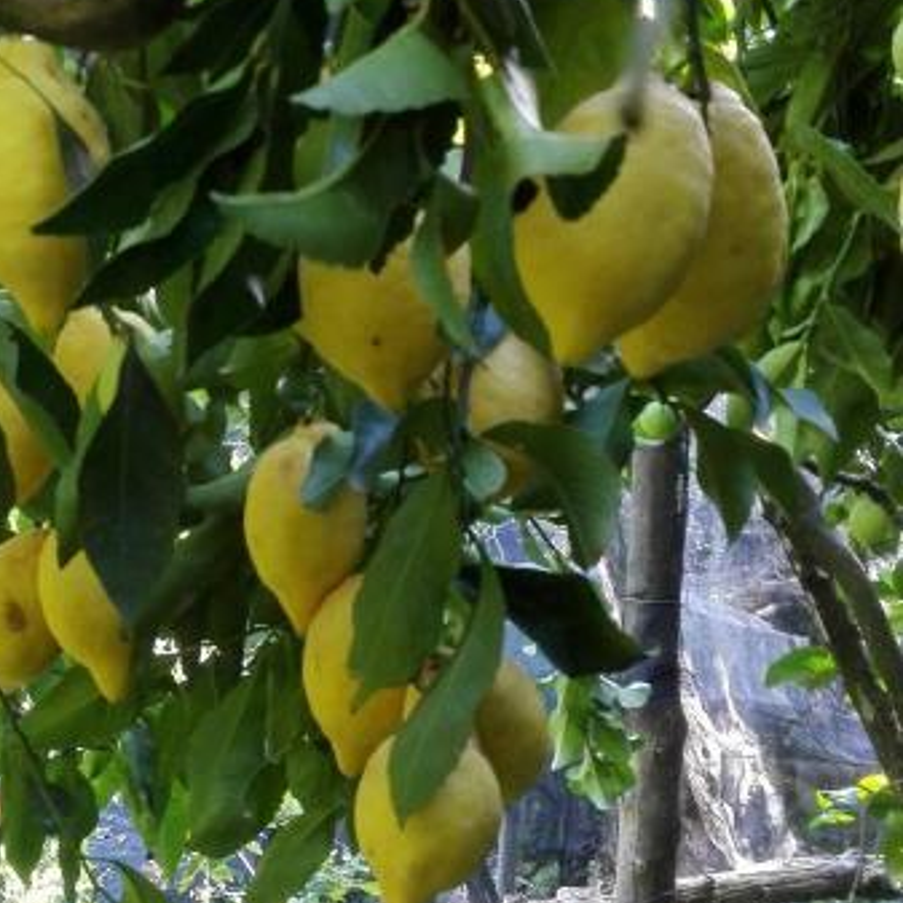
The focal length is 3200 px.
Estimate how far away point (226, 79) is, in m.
0.956
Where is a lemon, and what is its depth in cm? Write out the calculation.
Position in the image: (25, 172)
Edges: (17, 36), (41, 336)
Apparent span = √((41 − 17)² + (336 − 36)²) = 301 px
Real span ≈ 9.6 cm
Distance from the camera = focal length × real span ÷ apparent span = 3200 × 9.6 ÷ 301 = 102.1 cm
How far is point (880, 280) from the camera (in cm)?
179.1
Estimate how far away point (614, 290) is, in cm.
91.6
